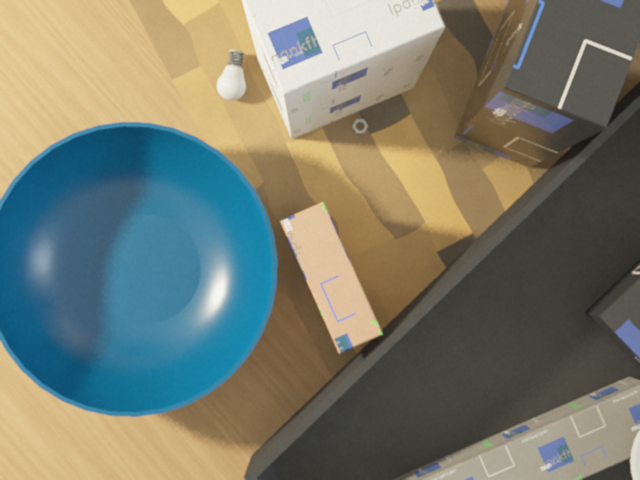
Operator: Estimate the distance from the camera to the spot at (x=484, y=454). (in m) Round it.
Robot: approx. 0.64 m
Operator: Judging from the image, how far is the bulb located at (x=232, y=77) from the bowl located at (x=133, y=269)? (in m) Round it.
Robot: approx. 0.16 m
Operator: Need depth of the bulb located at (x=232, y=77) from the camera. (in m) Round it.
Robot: approx. 0.67 m
